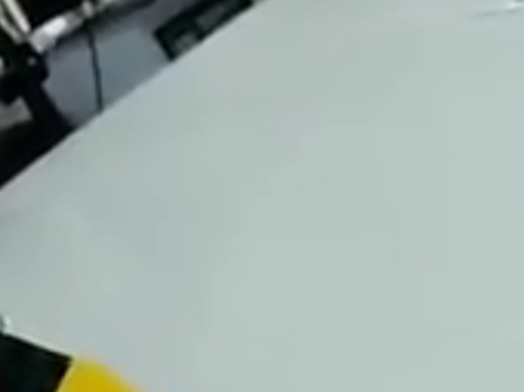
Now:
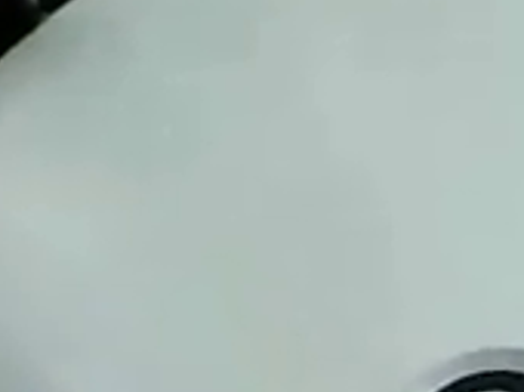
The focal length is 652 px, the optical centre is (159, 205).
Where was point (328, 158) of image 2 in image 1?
[177, 343]
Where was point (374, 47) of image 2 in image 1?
[230, 246]
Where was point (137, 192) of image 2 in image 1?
hidden
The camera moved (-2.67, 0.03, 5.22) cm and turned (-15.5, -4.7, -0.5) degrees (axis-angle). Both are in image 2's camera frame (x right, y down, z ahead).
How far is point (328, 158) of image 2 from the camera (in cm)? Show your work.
Match in image 1: (177, 343)
Lens distortion: small
Without the rotation = (177, 343) rotated by (15.5, 4.7, 0.5) degrees = (230, 165)
Shift in x = 230 - 328 = -98 px
Pixels from centre = 230 - 159 = 71 px
Depth = (focal length · move right - pixels from centre · move ahead) / shift = (652 · (-2.67) - 71 · 5.22) / (-98) = (-1740.84 - 370.62) / (-98) = -2111.46 / (-98) = 21.5 cm
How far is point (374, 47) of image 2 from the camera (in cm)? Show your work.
Match in image 1: (230, 246)
Lens distortion: too large to triangulate
Depth ≈ 24.4 cm
